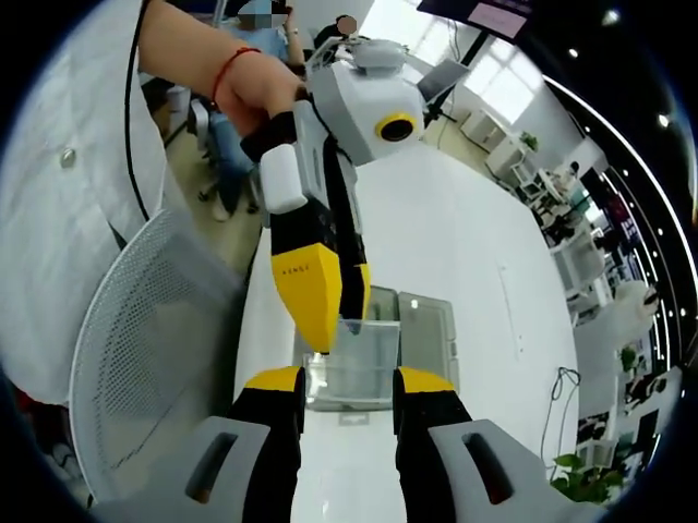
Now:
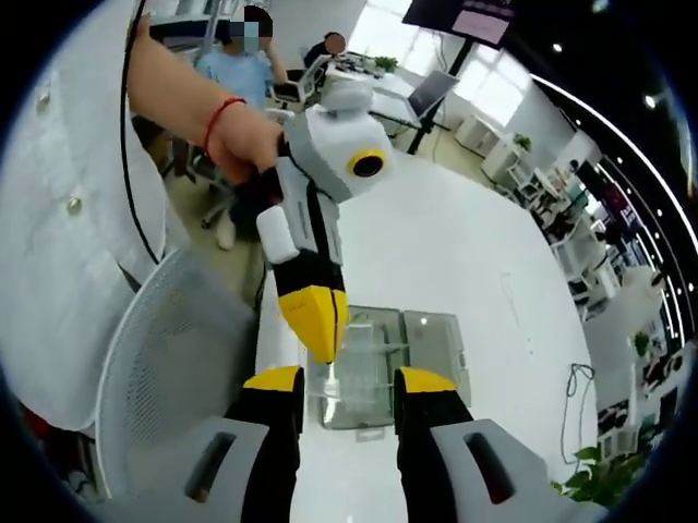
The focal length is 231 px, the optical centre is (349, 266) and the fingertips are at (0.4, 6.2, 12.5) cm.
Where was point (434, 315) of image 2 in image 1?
[429, 300]
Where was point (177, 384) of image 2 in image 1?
[157, 351]
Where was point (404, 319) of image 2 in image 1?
[398, 301]
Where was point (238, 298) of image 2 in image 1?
[228, 266]
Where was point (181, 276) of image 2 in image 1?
[169, 235]
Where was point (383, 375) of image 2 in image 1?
[372, 357]
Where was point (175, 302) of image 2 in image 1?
[160, 263]
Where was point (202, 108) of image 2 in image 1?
[212, 59]
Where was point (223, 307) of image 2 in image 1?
[211, 273]
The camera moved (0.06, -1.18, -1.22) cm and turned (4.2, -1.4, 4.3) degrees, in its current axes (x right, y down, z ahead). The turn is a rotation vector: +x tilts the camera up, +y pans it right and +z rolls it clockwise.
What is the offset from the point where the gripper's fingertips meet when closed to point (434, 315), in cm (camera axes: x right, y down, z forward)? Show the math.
In image 1: (429, 300)
Lens distortion: small
Corrected for the turn = (429, 300) rotated by (-4.2, 1.4, -4.3) degrees = (439, 311)
Shift in x = 439 − 434 = 5 px, too small to triangulate
Depth ≈ 34.7 cm
Right of the camera ≈ 13.6 cm
Down from the camera ≈ 7.8 cm
From the fingertips = (right, down, depth) − fingertips = (13.6, 7.8, 34.7) − (0.4, 6.2, 12.5) = (13.2, 1.6, 22.2) cm
Between the fingers? no
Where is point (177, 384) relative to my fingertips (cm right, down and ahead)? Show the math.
In image 1: (157, 351)
Lens distortion: too large to triangulate
Depth ≈ 15.8 cm
Right of the camera ≈ -17.0 cm
Down from the camera ≈ 11.6 cm
From the fingertips = (right, down, depth) − fingertips = (-17.0, 11.6, 15.8) − (0.4, 6.2, 12.5) = (-17.4, 5.4, 3.3) cm
Between the fingers? no
